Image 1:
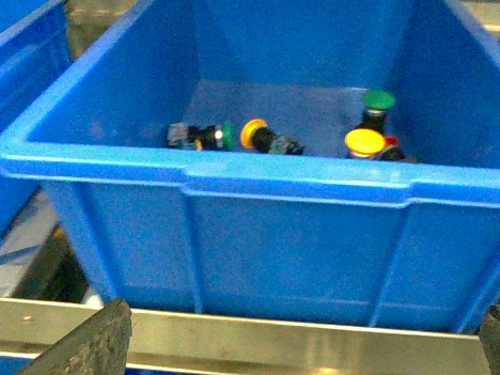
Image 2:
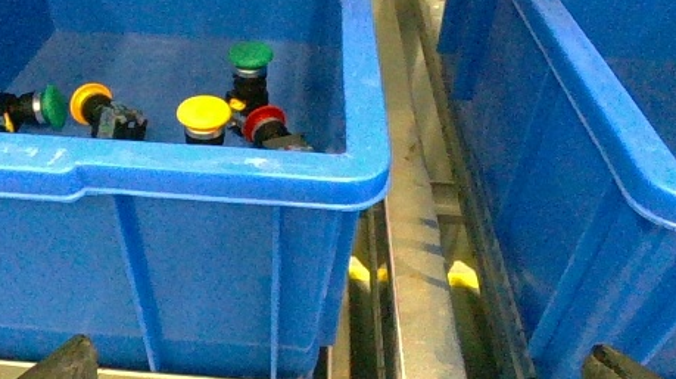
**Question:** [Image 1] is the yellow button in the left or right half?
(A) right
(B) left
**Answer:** A

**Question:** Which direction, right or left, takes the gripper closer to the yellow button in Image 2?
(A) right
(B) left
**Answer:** B

